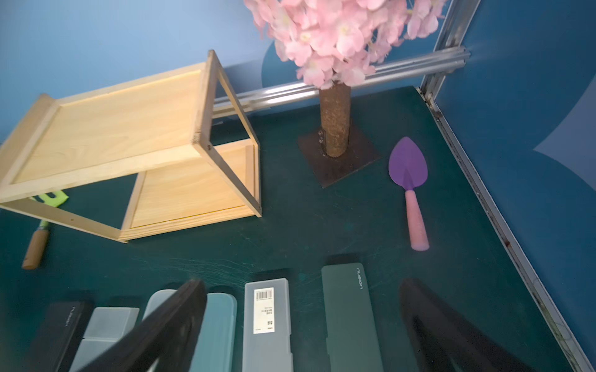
how far is the dark green case at column 352, row 343 in front of gripper along the direction its pointing
(in inches) Answer: About 4.2 in along the axis.
What is the distance that the fingertips are from the frosted barcode case at column 268, row 331 in inches? Answer: About 11.3 in straight-line.
pointing at the dark green case at column 352, row 343: required horizontal and vertical move
(in inches) Answer: You'd go 3.1 in right and 9.7 in down.
10 in forward along the gripper axis — would that still leave it short of the dark base plate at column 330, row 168? Write 1 for yes and 0 for no. Answer: 1
Looking at the gripper, is the dark base plate off to its left or its right? Answer: Right, I think.
